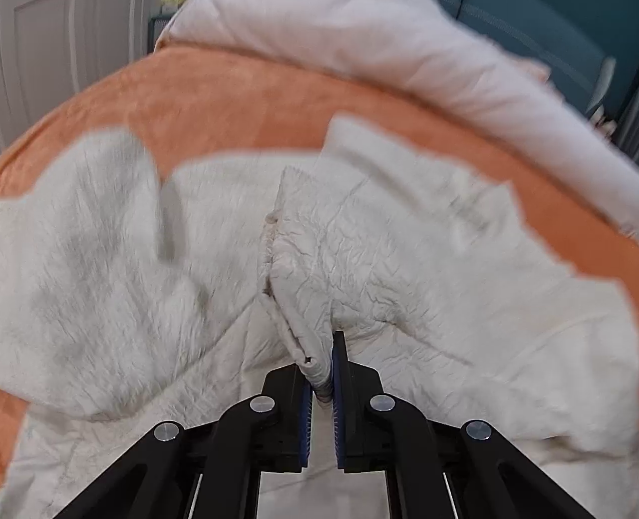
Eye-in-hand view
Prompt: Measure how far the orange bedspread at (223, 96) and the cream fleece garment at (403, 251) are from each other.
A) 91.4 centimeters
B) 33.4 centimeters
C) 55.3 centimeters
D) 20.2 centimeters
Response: B

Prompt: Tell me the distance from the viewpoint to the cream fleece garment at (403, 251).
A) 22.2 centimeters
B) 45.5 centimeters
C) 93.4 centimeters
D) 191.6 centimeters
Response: A

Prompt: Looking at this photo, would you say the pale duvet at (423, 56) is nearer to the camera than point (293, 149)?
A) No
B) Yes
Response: A

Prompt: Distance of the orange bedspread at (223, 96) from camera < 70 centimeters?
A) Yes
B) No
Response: A

